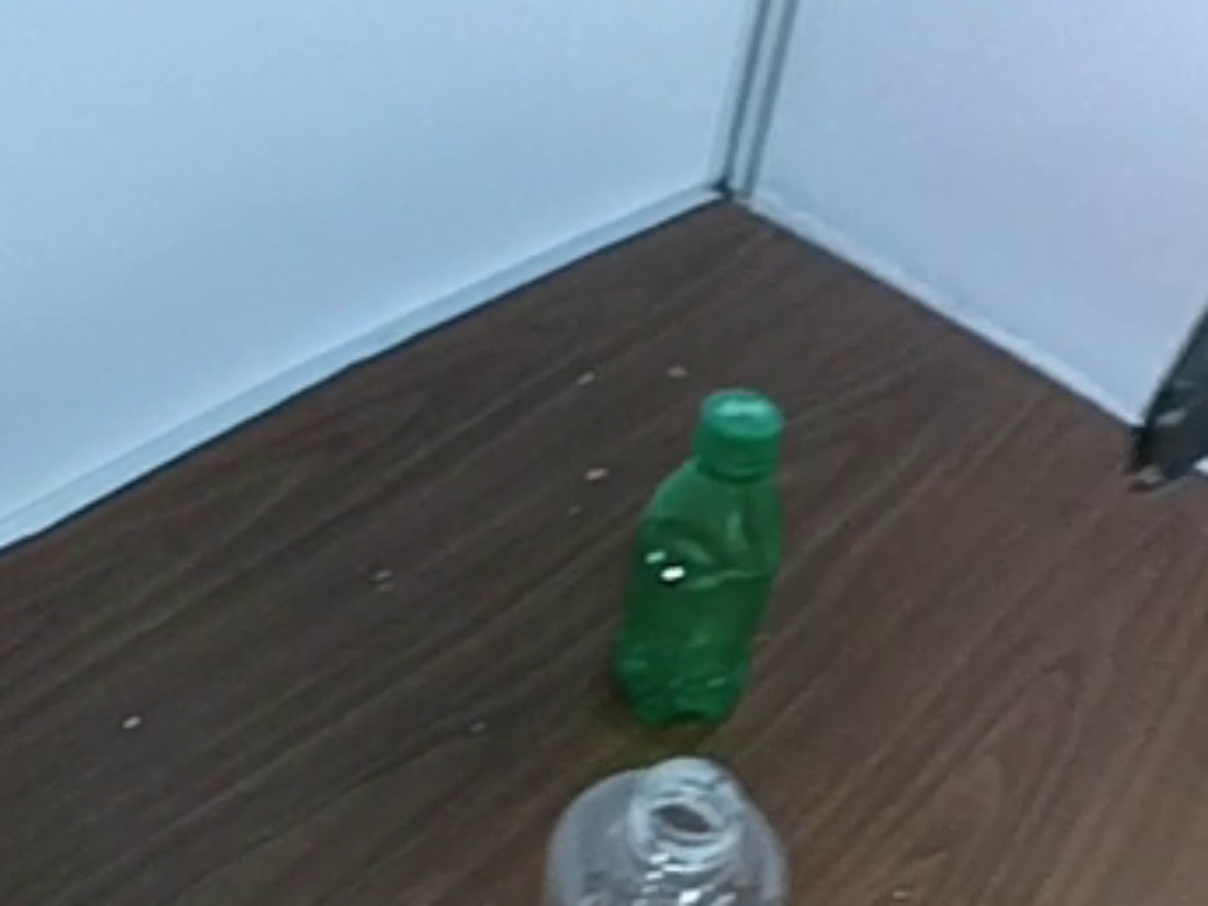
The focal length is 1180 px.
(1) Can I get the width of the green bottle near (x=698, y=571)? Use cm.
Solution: I'd estimate 5.7 cm.
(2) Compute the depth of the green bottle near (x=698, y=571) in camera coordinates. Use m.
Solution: The green bottle near (x=698, y=571) sits about 0.457 m away.
